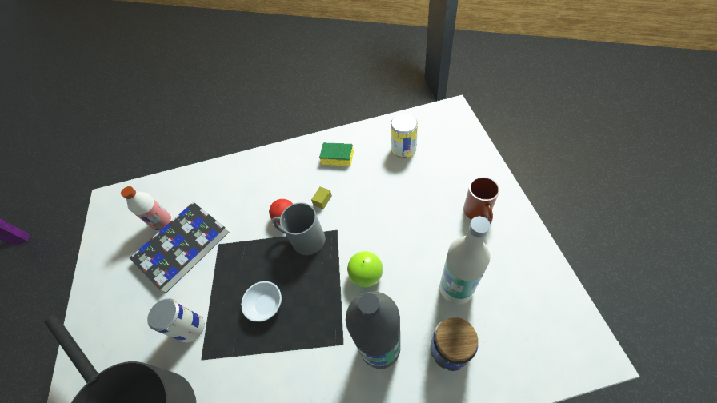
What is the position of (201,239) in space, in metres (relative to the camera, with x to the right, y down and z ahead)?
(-0.410, 0.099, 0.930)

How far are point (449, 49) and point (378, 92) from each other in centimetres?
54.3

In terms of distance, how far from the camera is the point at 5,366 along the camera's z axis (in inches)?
62.70

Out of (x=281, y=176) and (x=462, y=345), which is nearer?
(x=462, y=345)

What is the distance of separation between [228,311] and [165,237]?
280mm

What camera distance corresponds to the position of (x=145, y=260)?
0.91 metres

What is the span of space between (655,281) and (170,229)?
185.9cm

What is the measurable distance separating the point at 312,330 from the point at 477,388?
1.183ft

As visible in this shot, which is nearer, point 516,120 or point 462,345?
point 462,345

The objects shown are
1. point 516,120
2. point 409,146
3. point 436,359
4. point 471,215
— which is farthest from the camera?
point 516,120

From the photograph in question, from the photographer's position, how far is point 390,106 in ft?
7.33

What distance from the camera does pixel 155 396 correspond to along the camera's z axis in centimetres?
75.6

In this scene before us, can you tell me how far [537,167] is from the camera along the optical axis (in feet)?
6.15

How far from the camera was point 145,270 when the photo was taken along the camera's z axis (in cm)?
89.7

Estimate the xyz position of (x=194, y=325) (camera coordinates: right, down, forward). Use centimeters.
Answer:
(-36.2, 27.5, 78.8)

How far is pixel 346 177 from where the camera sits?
1.02m

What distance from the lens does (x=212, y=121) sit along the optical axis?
232.8 centimetres
